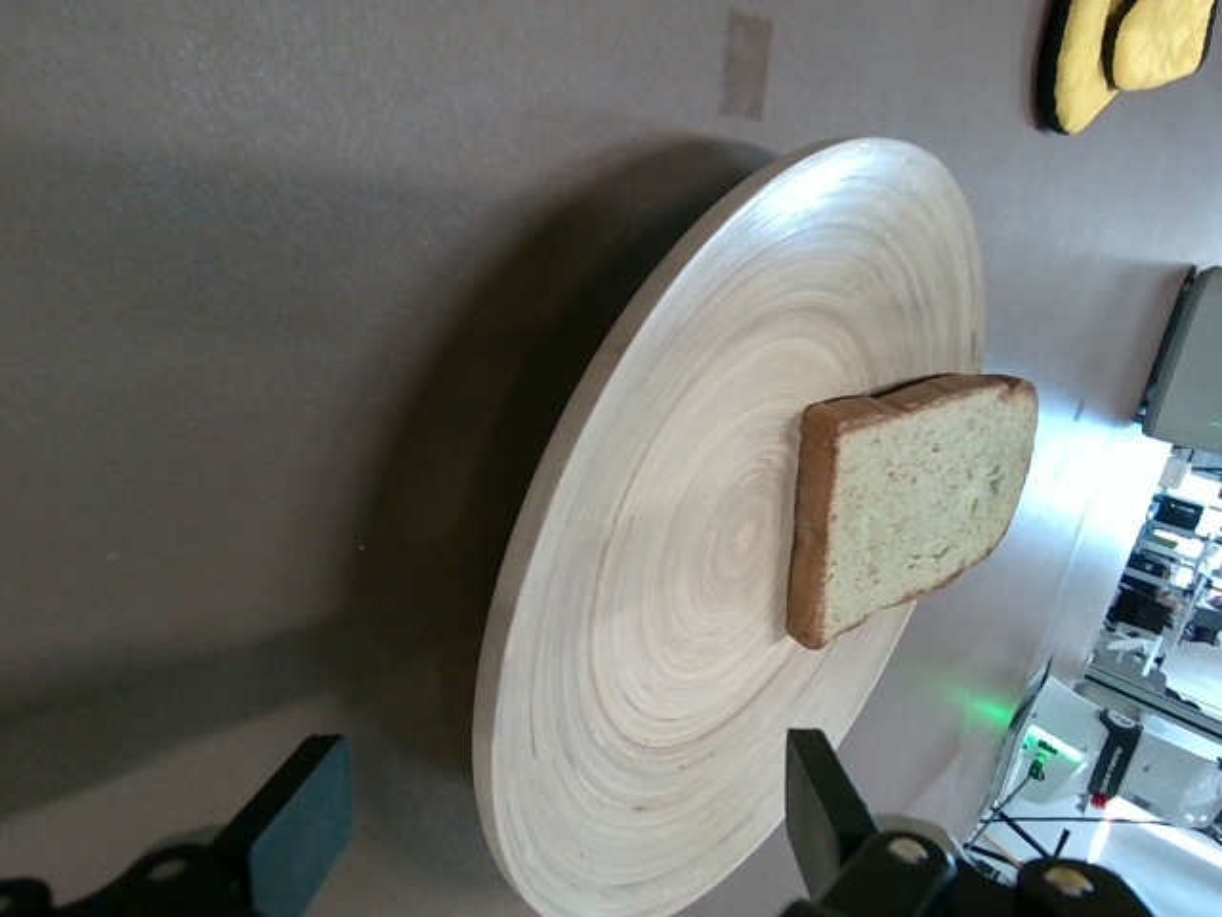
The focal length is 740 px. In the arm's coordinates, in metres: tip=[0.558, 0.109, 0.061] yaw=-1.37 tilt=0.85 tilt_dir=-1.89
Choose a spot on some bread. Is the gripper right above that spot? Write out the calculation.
Bread: at (909, 472)
Going straight down, the gripper lands at: (507, 695)
Offset right in the image ≈ 0.221 m
Offset up in the image ≈ -0.023 m (measured parallel to the ground, though from here the point appears above the landing spot)
Image right, in the arm's axes = (cos(yaw), sin(yaw)) = (cos(-1.37), sin(-1.37)) = (0.199, -0.980)
Image up, in the arm's axes = (-sin(yaw), cos(yaw)) = (0.980, 0.199)
Move = offset right × image right + offset up × image up = 0.221 × (0.199, -0.980) + (-0.023) × (0.980, 0.199) = (0.021, -0.221) m
New position = tip + move = (0.558, 0.109) + (0.021, -0.221) = (0.579, -0.112) m
Distance to move = √(0.021² + (-0.221)²) = 0.222 m
Lined up (within 0.02 m)? 0.222 ≥ 0.02, so no
